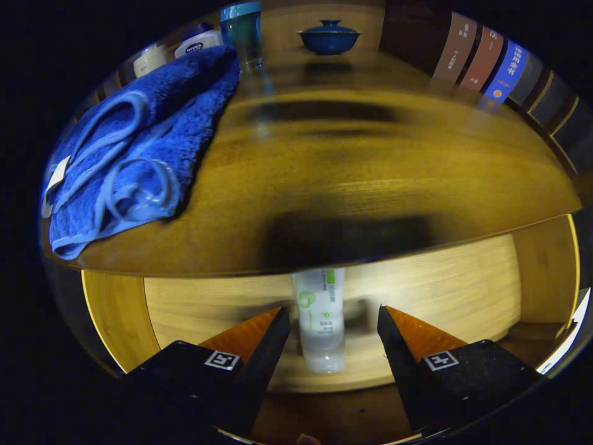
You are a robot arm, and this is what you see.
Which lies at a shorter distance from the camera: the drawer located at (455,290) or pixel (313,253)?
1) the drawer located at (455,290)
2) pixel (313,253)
2)

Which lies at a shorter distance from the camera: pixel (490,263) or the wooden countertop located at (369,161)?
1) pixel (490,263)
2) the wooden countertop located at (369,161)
2)

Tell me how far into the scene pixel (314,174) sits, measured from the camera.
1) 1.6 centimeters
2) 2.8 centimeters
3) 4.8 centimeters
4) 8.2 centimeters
4)

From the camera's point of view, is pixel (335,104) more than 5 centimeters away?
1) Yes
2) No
1)

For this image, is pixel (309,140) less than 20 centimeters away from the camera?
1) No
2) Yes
2)

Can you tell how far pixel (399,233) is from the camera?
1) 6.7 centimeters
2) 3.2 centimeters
1)

